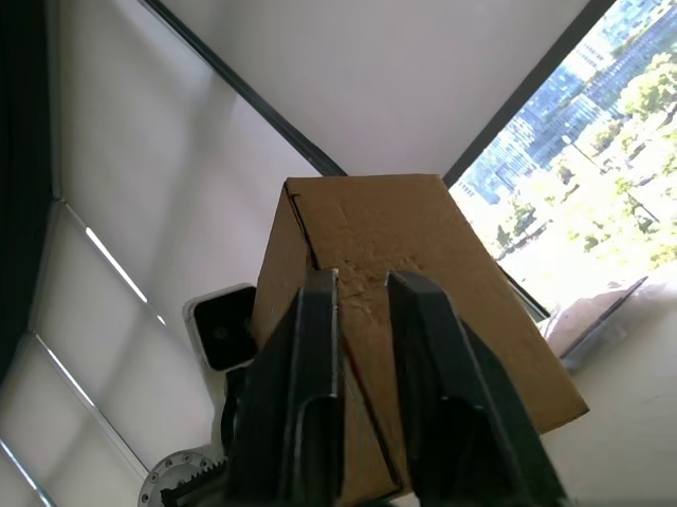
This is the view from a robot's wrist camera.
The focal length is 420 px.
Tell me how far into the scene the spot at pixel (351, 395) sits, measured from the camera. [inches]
approx. 4.0 inches
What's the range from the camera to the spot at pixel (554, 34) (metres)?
approx. 0.514 metres
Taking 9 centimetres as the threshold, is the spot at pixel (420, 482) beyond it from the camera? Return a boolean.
false
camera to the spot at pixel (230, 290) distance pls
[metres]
approx. 0.223 metres
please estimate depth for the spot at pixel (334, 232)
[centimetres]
approx. 12.4 centimetres
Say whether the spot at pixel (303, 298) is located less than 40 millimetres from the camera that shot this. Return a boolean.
false
